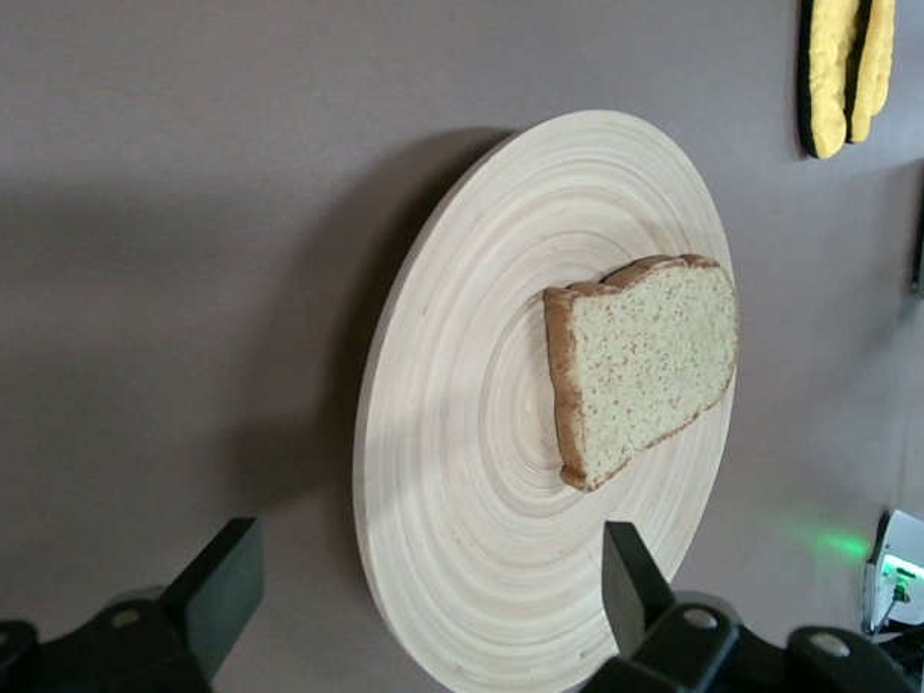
Q1. Is the plate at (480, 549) less than 230 mm from the gripper's fingertips? (yes/no)
A1. Yes.

Q2. Please tell me if, in the camera image, the end effector must shift up or down to be aimed at the bread at (641, 341).
A2. Up.

Q3. For alignment with the bread at (641, 341), is a rightward move of the end effector required? (yes/no)
A3. Yes.

Q4. How far ahead of the fingertips, along the gripper's axis, is the bread at (641, 341)?
A4. 176 mm.

